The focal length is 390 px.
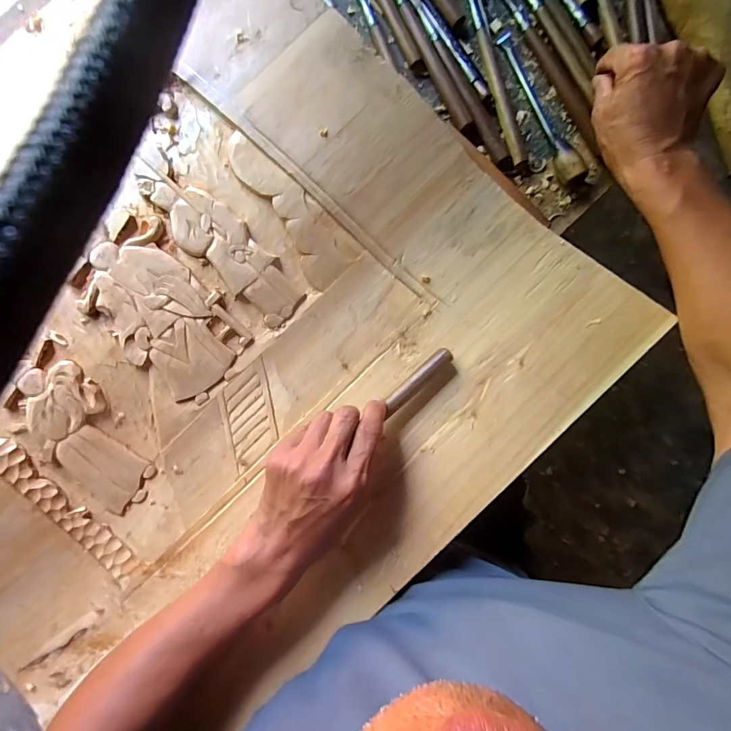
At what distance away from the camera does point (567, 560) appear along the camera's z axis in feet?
2.939

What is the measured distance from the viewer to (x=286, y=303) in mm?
388

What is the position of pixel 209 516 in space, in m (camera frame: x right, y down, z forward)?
(-0.161, 0.155, 0.401)

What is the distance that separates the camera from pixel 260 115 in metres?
0.364

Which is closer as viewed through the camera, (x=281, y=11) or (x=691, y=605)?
(x=691, y=605)

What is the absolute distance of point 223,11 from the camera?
14.28 inches

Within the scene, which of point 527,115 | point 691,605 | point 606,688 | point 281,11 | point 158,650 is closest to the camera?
point 606,688

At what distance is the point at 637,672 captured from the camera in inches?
7.53

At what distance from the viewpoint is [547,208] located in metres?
0.438

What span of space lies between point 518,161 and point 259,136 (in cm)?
27.3

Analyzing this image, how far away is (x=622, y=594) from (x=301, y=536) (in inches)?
8.97

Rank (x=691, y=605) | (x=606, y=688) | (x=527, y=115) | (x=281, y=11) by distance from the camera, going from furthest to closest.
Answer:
(x=527, y=115) > (x=281, y=11) > (x=691, y=605) > (x=606, y=688)

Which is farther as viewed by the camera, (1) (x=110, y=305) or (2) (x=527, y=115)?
(2) (x=527, y=115)

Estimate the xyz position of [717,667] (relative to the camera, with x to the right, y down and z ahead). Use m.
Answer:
(0.160, 0.138, 0.177)

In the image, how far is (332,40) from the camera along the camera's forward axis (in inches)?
14.27

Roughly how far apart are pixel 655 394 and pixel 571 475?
27.1cm

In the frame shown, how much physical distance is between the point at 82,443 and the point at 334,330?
266 millimetres

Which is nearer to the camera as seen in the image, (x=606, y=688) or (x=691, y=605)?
(x=606, y=688)

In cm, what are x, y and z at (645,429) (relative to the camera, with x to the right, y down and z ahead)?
(65.3, 14.9, 90.8)

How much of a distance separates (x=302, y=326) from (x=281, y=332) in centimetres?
2.2

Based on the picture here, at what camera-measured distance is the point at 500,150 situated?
0.423 metres

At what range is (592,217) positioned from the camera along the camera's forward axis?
874mm

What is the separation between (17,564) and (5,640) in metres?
0.081
